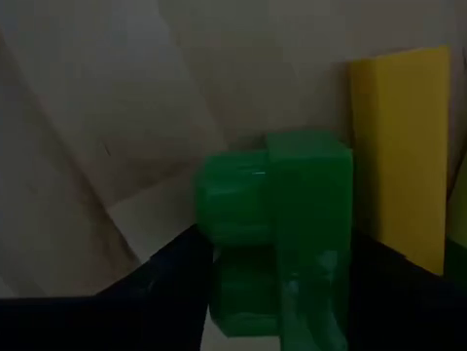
If the image were wrongly displayed as its mirror image, which way would one look from the yellow brick @ (400, 155) to find the green brick @ (280, 229), right or left?
=> right
Drawing a vertical divider line midway between the yellow brick @ (400, 155) and the green brick @ (280, 229), which side of it is the yellow brick @ (400, 155) on, right or left?
=> right
